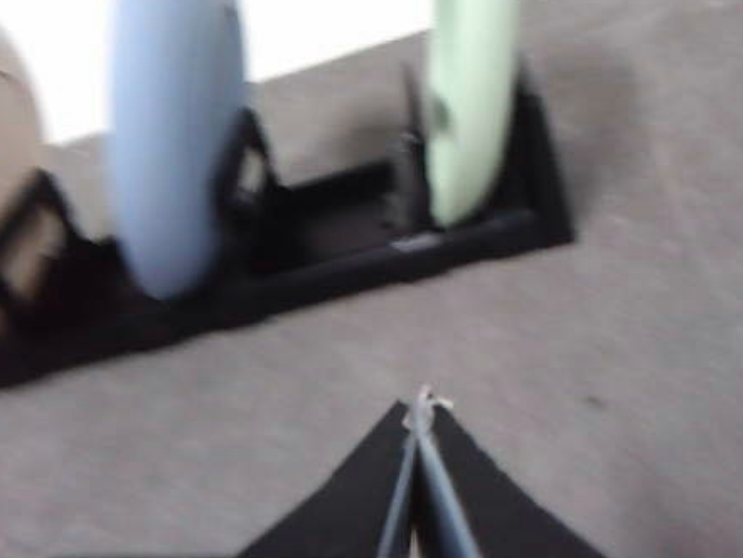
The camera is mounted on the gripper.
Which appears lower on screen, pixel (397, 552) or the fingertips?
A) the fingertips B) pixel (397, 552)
B
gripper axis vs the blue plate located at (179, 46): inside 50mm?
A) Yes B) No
B
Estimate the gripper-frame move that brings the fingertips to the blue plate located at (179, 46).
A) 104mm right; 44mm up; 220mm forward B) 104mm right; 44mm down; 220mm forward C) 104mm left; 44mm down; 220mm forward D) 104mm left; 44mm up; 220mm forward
D
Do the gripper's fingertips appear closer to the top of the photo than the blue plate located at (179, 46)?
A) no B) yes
A
